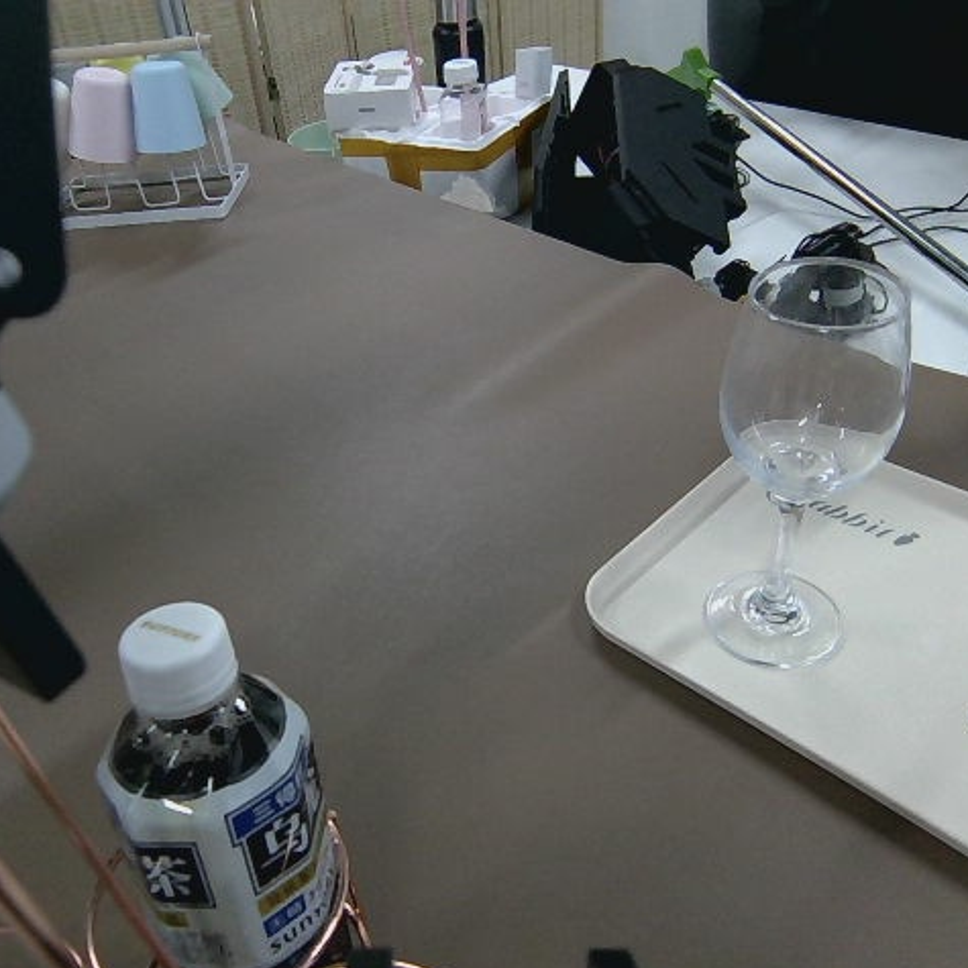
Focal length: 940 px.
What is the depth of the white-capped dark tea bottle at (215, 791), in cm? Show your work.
Real span ≈ 6.0 cm
Opposite edges: (113, 813), (316, 770)
Apparent span = √((316 - 113)² + (813 - 770)²) = 208 px
Distance from the camera = focal length · real span / apparent span = 940 · 6.0 / 208 = 27.1 cm
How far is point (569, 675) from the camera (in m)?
0.504
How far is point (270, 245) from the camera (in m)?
0.984
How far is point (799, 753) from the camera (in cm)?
45.1
